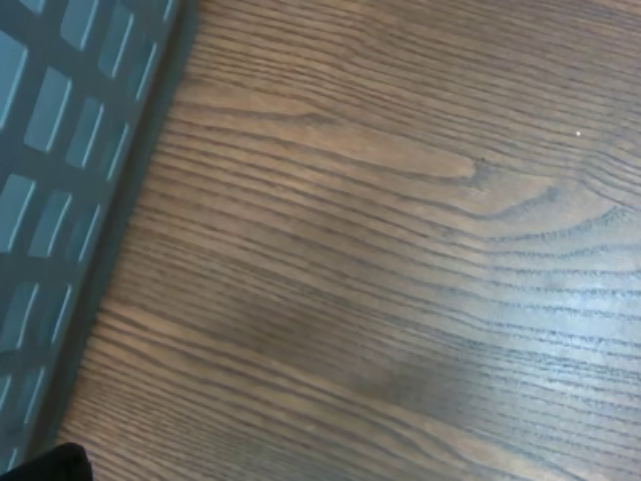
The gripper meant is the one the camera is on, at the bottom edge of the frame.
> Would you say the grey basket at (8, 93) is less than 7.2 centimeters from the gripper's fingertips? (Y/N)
N.
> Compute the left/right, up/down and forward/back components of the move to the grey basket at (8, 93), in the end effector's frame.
10.1 centimeters to the left, 5.8 centimeters up and 8.9 centimeters forward.
